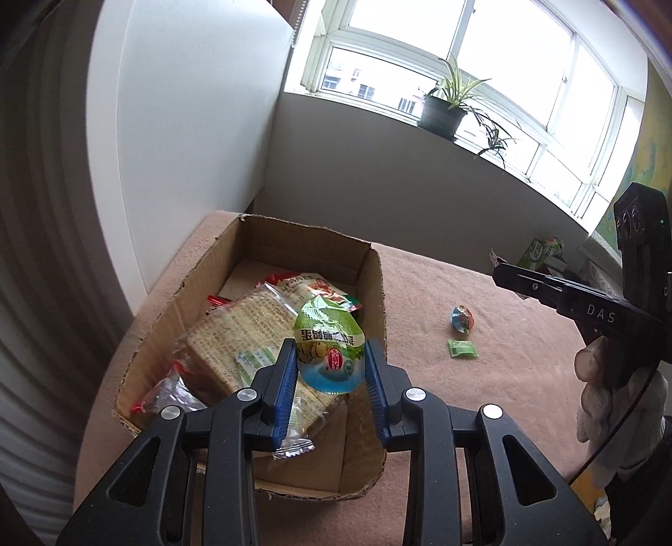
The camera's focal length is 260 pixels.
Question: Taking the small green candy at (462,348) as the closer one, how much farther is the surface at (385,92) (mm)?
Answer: Depth difference is 870 mm.

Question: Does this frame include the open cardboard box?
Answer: yes

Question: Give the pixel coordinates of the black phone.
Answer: There isn't a black phone in this view.

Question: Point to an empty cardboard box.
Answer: This image doesn't seem to have an empty cardboard box in it.

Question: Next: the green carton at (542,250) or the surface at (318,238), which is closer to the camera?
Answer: The surface at (318,238) sits closer.

